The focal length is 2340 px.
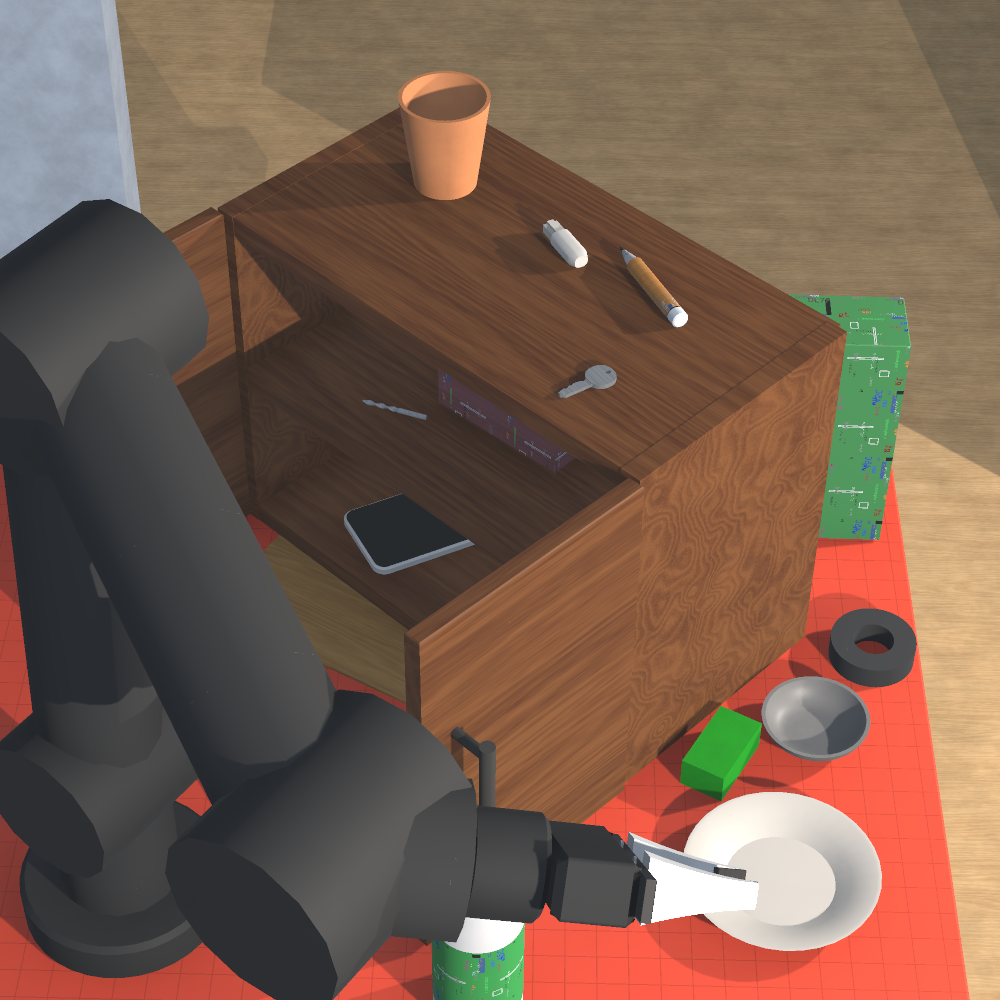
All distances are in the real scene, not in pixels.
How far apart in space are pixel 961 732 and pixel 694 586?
50.22 inches

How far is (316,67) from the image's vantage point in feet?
12.830

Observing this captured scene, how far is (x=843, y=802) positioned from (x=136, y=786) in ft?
1.774

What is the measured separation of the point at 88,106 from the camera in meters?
2.944

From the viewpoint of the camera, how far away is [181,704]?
1.182 metres

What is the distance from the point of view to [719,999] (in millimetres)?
1615

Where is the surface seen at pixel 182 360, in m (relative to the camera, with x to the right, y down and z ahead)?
(-0.178, -0.078, 1.313)

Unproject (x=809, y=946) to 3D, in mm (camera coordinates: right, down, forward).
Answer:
(215, 310, 1626)

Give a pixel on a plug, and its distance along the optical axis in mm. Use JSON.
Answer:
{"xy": [565, 244], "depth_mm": 1698}

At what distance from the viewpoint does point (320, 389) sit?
182.5 centimetres

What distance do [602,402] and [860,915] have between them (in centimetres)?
40.7

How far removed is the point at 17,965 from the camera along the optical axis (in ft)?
5.351

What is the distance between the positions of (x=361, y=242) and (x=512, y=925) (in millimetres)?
518

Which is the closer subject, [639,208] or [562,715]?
[562,715]

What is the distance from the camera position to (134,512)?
47.66 inches

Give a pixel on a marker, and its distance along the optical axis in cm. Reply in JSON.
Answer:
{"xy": [655, 289], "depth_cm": 166.3}

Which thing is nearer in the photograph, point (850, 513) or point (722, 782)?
point (722, 782)

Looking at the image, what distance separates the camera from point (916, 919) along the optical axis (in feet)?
5.462

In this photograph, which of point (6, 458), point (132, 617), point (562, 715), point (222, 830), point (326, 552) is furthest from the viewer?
point (326, 552)
